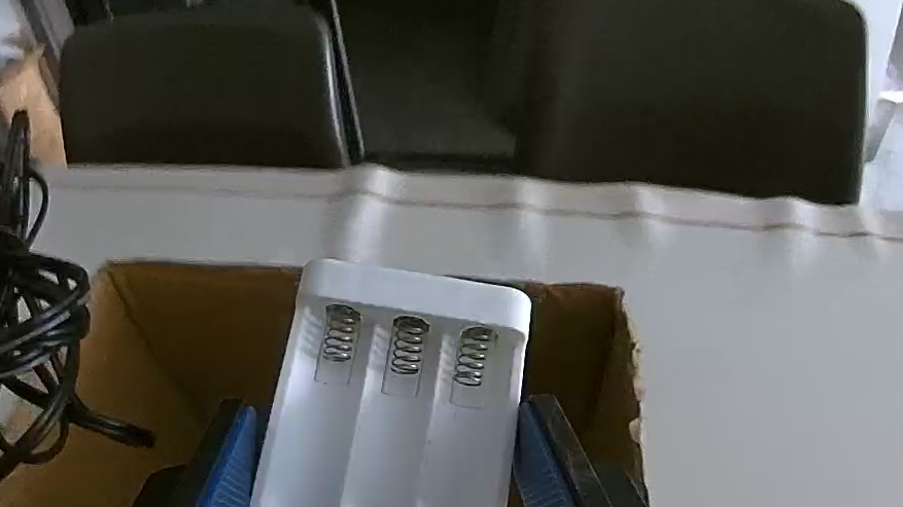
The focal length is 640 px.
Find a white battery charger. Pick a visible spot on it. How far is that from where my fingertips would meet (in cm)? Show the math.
Where the fingertips would meet: pixel (391, 424), depth ~ 12.9 cm
White battery charger: pixel (388, 447), depth ~ 11.1 cm
Forward = object depth - fingertip depth = 11.1 - 12.9 = -1.8 cm
Right of the fingertips ~ -0.1 cm
Down from the fingertips ~ -0.1 cm
Distance = sqrt(forward**2 + right**2 + down**2) = sqrt((-1.8)**2 + (-0.1)**2 + (-0.1)**2) = 1.8 cm
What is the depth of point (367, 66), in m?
2.094
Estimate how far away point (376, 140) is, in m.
1.783
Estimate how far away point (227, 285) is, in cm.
26.5
